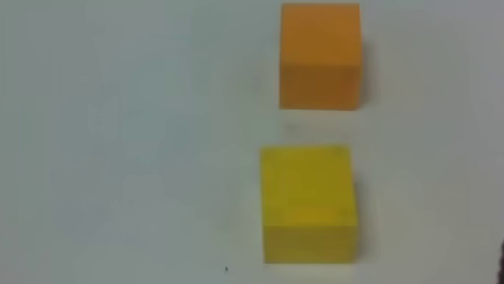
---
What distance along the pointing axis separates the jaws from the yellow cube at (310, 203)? 20.9 cm along the approach axis.
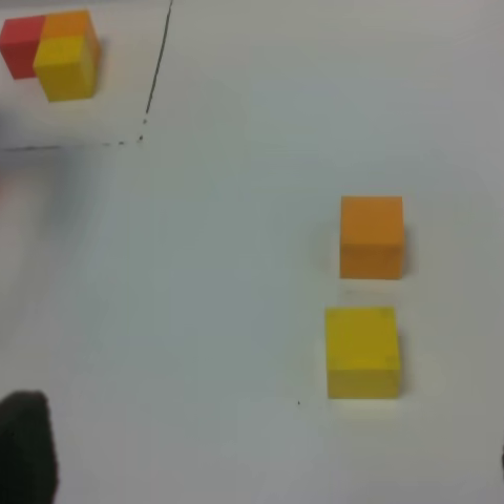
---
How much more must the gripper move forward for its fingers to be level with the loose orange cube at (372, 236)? The loose orange cube at (372, 236): 27.5 cm.
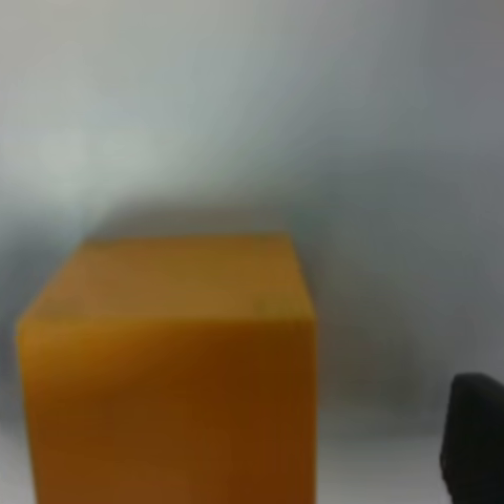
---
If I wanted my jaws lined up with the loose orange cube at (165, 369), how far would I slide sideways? 0.6 cm left.
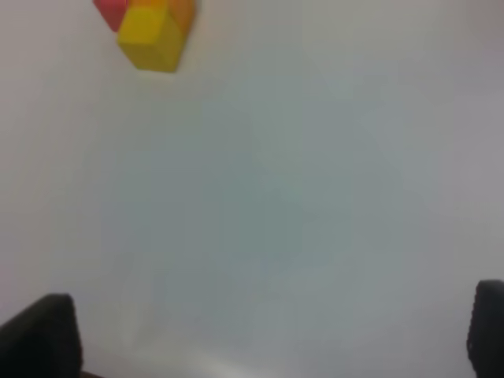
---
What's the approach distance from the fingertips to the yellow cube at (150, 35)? 33.3 cm or so.
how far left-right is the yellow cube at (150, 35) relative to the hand About 8.0 cm left.
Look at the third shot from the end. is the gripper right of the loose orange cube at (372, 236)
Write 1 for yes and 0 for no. 0
